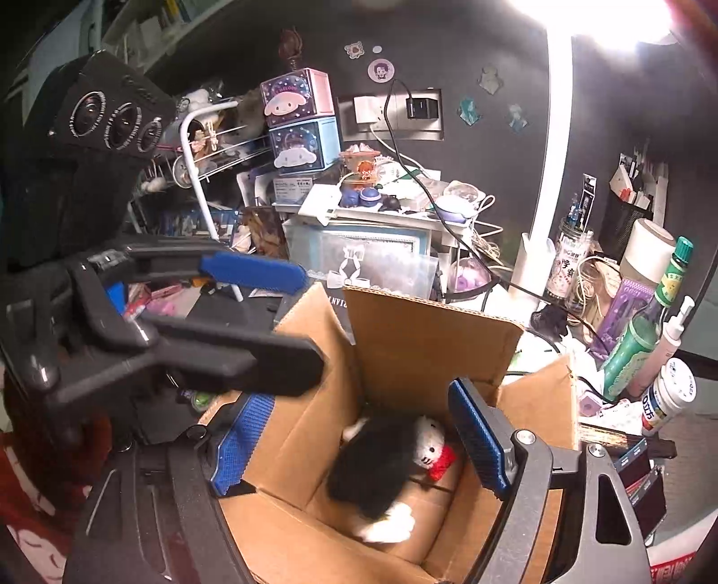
### What's the depth of the spot at <313, 504> in this frame, in cm?
22.0 cm

### From the camera, how far is the spot at <247, 219>, in cm?
49.6 cm

### The spot at <206, 151> or the spot at <244, 297>, which one's closer?
The spot at <206, 151>

### For the log: distance between the spot at <290, 451> and the spot at <206, 151>, in cm?
46.1 cm

### How far away does the spot at <203, 210> sit from the point where this was shot, in cm?
38.8 cm

